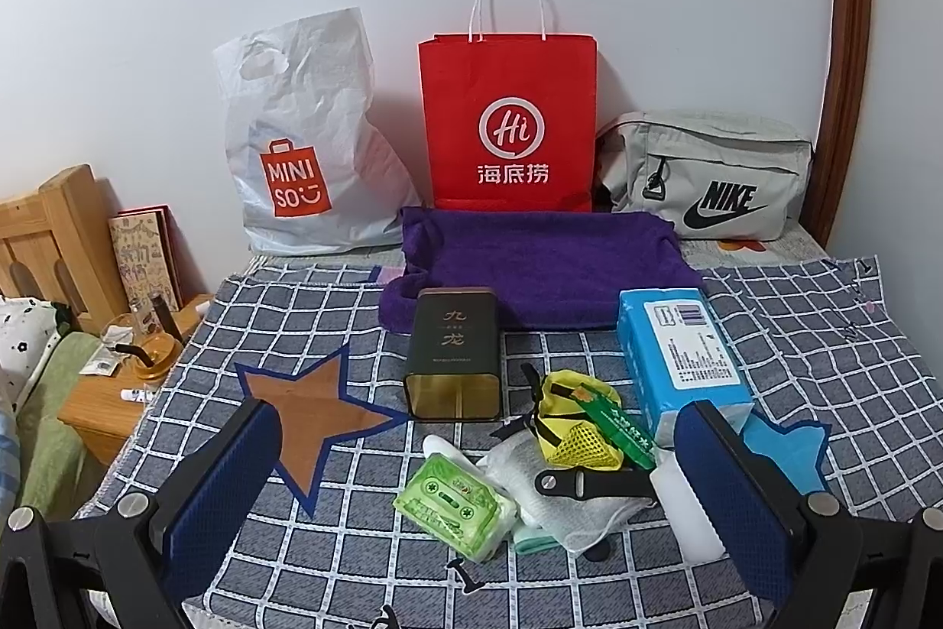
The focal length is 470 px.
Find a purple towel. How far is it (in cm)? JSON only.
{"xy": [549, 265], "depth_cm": 59.7}
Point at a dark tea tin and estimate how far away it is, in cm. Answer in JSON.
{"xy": [453, 350], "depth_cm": 38.9}
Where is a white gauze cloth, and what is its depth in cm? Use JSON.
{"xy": [575, 522], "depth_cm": 29.1}
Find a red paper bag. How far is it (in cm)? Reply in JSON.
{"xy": [509, 120], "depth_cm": 58.9}
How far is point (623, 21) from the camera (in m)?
0.62
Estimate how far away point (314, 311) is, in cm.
53.4
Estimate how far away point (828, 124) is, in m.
0.66
